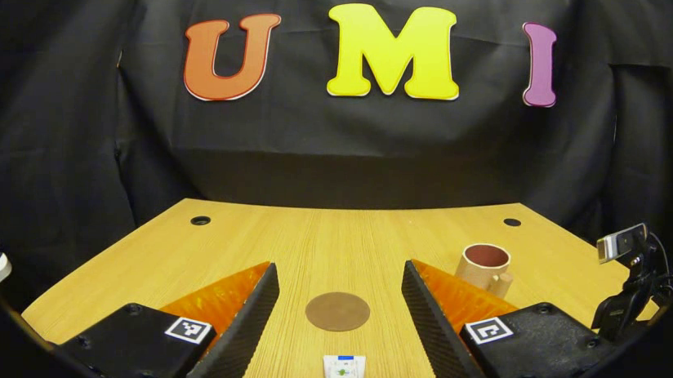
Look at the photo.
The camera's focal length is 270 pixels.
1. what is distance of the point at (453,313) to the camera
9.3 centimeters.
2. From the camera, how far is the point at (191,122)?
60.2 centimeters.
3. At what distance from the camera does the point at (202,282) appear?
36.0 centimeters.
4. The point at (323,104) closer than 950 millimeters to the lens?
Yes.
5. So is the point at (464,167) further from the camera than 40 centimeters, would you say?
Yes.
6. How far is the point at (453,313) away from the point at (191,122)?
71.9 centimeters.
